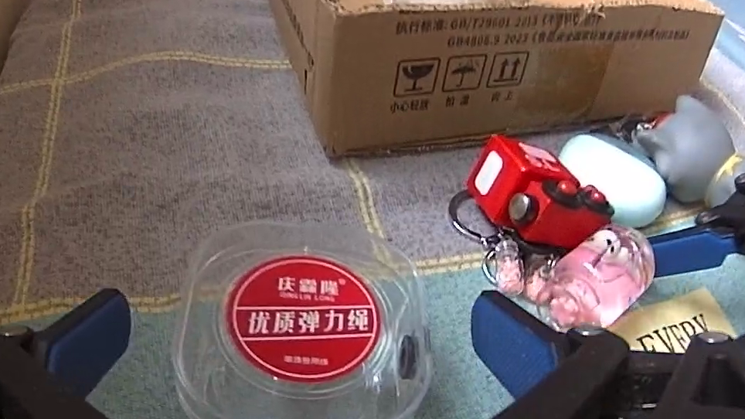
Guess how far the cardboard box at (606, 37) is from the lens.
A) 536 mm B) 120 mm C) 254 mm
C)
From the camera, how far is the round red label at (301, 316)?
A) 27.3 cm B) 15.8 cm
B)
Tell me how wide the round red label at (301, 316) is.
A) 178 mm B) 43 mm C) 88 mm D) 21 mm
B)
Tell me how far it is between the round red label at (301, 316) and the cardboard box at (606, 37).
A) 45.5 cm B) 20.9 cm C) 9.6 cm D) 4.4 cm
B)
